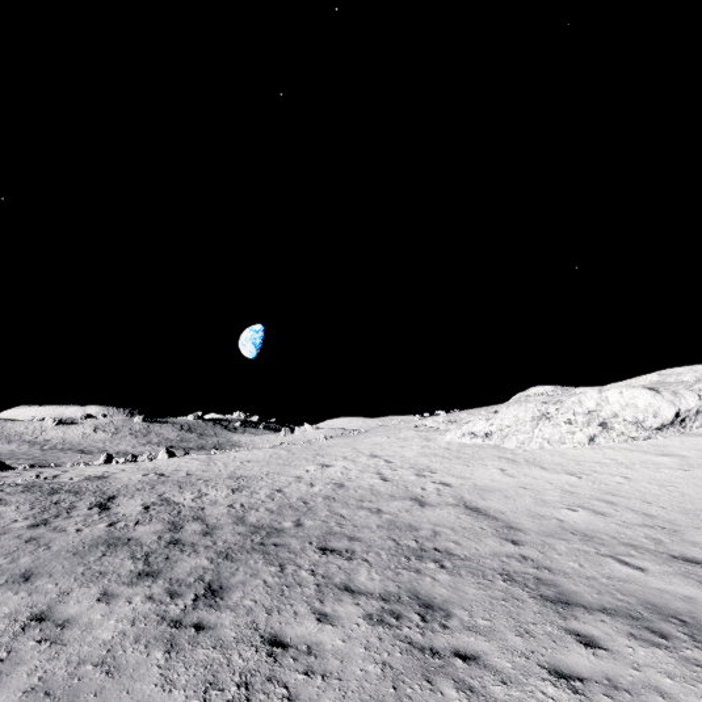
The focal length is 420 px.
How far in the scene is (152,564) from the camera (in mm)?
9079

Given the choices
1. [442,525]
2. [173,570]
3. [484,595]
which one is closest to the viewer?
[484,595]

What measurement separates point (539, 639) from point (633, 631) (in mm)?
1581

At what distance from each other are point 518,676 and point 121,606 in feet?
21.4

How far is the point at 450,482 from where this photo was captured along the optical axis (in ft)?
56.4

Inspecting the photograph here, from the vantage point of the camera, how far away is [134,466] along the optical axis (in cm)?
3140

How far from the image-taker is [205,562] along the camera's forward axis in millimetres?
9239

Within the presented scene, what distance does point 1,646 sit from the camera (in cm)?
578

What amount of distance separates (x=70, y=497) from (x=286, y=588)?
14.7 m

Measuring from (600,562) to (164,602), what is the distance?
913cm

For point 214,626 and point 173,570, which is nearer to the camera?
point 214,626

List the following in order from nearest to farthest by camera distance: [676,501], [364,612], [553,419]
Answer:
1. [364,612]
2. [676,501]
3. [553,419]

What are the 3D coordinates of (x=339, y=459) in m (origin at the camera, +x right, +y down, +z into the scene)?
(-0.74, 6.70, 24.78)

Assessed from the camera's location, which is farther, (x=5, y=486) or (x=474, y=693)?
(x=5, y=486)

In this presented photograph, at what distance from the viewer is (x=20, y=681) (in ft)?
16.4

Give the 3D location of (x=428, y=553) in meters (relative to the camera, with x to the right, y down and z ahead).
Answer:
(1.86, 4.94, 9.91)

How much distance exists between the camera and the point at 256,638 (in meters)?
6.21

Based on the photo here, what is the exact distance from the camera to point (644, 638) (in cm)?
642

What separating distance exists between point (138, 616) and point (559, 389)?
4215 centimetres

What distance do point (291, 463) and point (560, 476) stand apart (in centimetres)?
1489

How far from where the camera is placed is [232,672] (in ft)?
17.7

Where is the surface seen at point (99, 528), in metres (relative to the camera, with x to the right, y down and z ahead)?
(-7.65, 5.45, 12.19)

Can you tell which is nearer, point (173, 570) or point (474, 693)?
point (474, 693)
